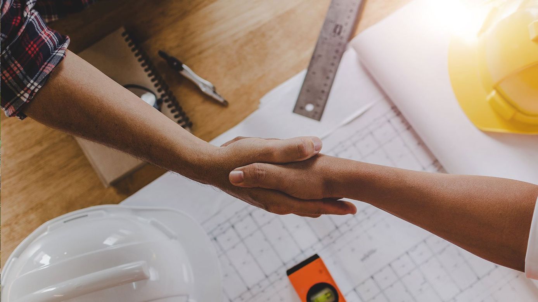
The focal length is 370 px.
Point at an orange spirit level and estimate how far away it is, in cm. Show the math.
Position in the image: (314, 281)
Edges: (294, 266), (345, 301)
Span in pixels = sqrt((345 - 294)^2 + (301 - 266)^2) = 62 px
Actual span: about 7.7 cm
Depth = focal length * actual span / span in pixels = 370 * 7.7 / 62 = 46.0 cm
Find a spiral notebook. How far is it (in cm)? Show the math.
Position in the image: (126, 72)
Edges: (119, 179), (124, 28)
Span in pixels = sqrt((124 - 119)^2 + (179 - 28)^2) = 151 px
Actual span: about 20.0 cm
Depth = focal length * actual span / span in pixels = 370 * 20.0 / 151 = 49.0 cm
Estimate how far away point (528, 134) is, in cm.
44.3
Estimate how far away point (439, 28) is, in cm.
47.9
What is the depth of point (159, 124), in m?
0.41
